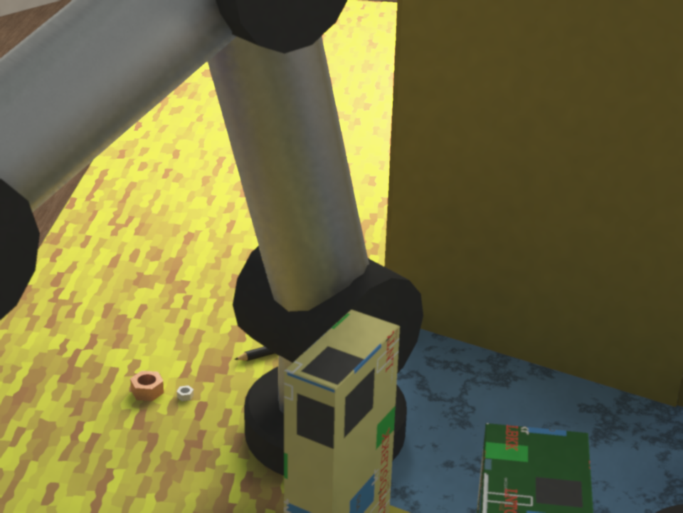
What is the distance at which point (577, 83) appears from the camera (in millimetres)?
1033

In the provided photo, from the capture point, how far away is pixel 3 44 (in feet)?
14.308

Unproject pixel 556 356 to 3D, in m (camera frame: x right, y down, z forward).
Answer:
(0.197, 0.092, 1.163)

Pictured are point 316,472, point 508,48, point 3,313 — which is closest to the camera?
point 3,313

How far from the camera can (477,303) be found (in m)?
1.179

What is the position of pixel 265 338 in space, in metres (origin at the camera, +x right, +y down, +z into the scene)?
(-0.060, 0.065, 1.007)

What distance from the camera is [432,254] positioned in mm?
1178

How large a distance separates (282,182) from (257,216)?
0.049 metres

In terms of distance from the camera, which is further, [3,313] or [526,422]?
[526,422]

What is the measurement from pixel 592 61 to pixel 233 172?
1.925ft

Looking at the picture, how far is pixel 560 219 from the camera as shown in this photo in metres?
1.096

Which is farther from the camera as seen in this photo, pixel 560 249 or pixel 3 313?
pixel 560 249

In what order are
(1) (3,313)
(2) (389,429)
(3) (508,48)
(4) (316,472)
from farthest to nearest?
(3) (508,48)
(2) (389,429)
(4) (316,472)
(1) (3,313)

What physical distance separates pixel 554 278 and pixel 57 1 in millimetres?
3956

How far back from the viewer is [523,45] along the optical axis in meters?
1.041

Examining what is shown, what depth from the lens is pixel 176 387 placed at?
1.134 m

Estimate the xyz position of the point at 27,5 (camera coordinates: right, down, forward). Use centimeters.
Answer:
(-115.3, -92.1, 466.2)

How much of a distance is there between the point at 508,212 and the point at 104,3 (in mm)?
483

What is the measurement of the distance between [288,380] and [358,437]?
0.241ft

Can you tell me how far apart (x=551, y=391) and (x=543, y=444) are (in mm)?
328

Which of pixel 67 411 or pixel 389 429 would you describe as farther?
pixel 67 411

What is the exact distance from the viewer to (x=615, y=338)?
112.4 centimetres

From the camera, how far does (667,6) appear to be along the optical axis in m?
0.969
